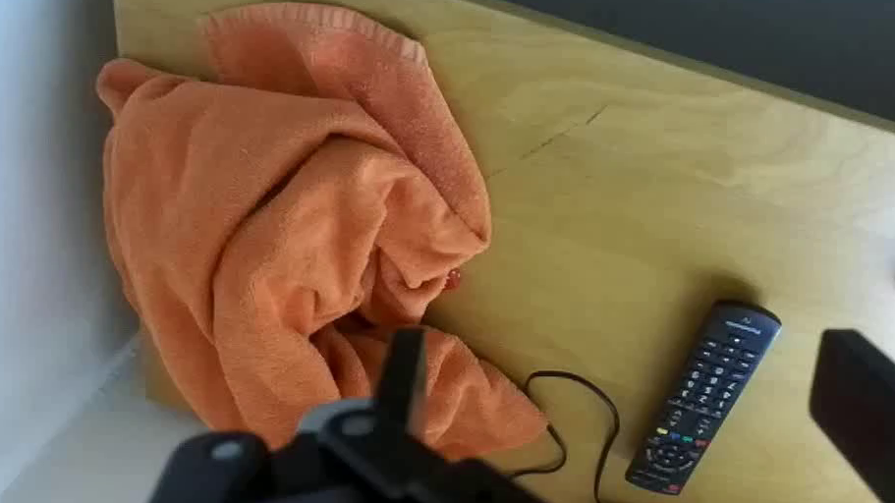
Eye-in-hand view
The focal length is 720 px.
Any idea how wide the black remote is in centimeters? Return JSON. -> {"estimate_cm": 4.8}
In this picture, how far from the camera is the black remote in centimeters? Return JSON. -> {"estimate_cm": 52.4}
